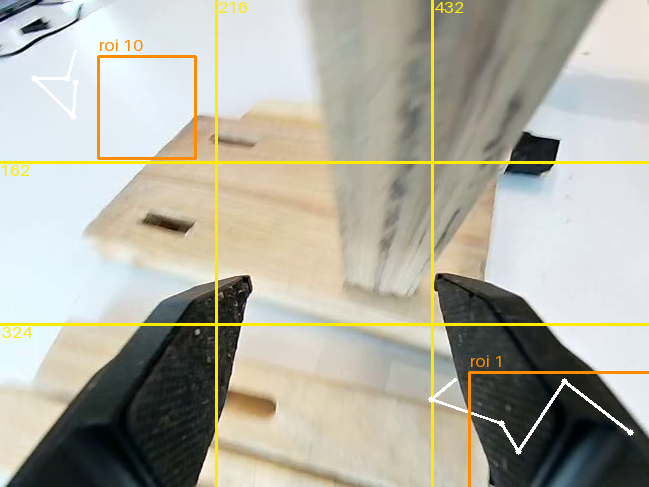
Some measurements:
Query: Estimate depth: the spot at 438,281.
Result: around 9.4 centimeters
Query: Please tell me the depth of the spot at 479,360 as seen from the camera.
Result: around 7.2 centimeters
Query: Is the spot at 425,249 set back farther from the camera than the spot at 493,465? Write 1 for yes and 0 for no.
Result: 1
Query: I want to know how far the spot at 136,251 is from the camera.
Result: around 18.5 centimeters
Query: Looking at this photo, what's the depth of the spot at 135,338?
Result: around 6.2 centimeters
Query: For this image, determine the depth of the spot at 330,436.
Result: around 12.6 centimeters
